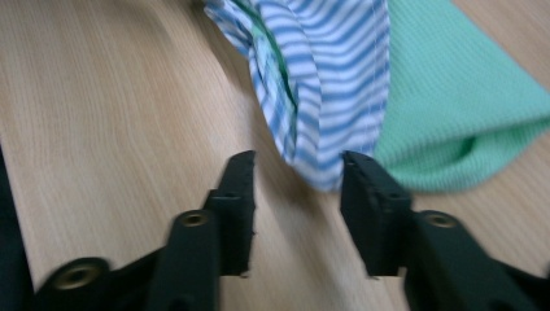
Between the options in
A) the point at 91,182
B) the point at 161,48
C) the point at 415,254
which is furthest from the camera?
the point at 161,48

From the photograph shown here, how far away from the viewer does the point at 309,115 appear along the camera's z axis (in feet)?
0.330

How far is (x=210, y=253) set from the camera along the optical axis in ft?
0.187

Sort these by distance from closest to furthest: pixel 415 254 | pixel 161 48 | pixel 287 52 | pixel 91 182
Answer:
1. pixel 415 254
2. pixel 287 52
3. pixel 91 182
4. pixel 161 48

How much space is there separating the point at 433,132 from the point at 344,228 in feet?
0.216

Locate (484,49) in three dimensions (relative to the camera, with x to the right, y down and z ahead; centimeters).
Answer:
(11.5, -5.8, 15.3)

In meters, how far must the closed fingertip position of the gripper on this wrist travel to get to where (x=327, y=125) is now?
0.024

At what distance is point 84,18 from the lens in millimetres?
166

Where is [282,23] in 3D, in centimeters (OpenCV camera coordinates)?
(0.3, -5.6, 12.0)

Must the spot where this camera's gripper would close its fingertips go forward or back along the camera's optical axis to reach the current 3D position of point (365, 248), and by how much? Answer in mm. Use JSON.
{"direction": "back", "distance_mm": 35}

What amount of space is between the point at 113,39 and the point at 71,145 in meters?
0.067

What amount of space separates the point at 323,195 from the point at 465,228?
2.85 inches

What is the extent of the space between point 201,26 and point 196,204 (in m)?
0.108

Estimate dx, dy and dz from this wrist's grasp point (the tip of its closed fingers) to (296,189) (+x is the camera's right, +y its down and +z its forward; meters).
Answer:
(0.002, 0.010, 0.022)

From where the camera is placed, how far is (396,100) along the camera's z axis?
14.9cm

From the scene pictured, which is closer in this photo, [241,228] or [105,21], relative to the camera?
[241,228]

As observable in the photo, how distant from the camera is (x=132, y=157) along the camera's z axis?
136mm

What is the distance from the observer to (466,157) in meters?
0.141

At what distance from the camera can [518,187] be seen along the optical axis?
14.2 centimetres

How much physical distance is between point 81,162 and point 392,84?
162 mm

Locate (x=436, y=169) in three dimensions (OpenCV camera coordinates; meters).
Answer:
(0.080, 0.007, 0.139)

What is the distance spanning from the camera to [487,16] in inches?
7.31

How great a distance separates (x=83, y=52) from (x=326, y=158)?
149 mm

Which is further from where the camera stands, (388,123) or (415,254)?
(388,123)

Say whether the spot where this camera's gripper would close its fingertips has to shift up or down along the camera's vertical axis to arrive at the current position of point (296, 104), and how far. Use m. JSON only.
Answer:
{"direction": "up", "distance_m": 0.025}

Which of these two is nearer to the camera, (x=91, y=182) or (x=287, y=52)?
(x=287, y=52)

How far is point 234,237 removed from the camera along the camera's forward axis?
7.1 cm
